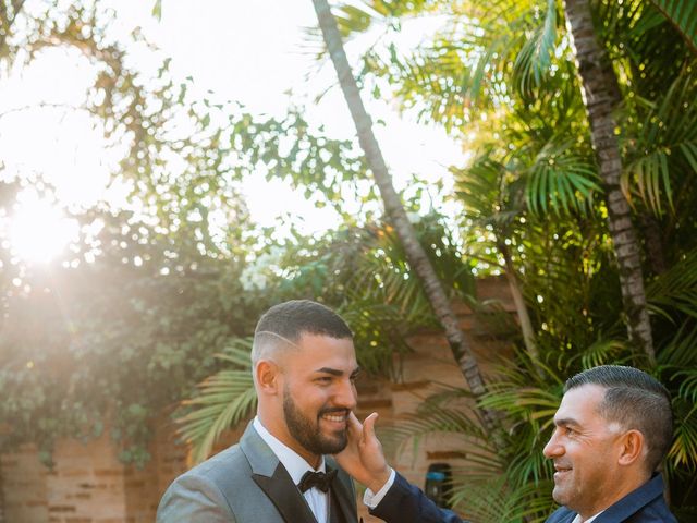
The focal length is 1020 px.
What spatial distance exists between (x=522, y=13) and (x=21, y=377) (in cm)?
430

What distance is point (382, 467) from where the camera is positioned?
2.70 meters

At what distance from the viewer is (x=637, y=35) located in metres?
5.54

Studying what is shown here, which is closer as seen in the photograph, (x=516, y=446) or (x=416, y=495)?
(x=416, y=495)

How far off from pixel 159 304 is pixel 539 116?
2952 millimetres

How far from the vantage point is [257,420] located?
2555 millimetres

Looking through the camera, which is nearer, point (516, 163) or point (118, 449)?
point (516, 163)

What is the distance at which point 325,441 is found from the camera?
2.45 m

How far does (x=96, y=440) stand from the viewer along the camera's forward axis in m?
7.76

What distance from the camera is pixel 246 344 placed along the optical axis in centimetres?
592

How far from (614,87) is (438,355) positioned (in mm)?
1932

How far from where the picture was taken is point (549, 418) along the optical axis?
194 inches

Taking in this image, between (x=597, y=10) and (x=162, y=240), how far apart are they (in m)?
3.53

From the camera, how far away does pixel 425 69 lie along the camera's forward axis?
248 inches

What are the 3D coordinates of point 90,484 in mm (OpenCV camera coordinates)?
(-1965, 1699, 7773)

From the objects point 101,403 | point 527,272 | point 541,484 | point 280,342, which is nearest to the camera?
point 280,342

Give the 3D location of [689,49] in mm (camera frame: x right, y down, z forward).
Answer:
(1772, -1099, 5289)

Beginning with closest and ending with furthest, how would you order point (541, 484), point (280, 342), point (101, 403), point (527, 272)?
point (280, 342), point (541, 484), point (527, 272), point (101, 403)

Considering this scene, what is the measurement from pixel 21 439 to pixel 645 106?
516 cm

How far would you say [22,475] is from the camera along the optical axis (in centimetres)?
846

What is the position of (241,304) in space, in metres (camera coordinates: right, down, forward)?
(-0.72, 0.29, 6.85)

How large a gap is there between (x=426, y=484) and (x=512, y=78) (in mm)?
2366
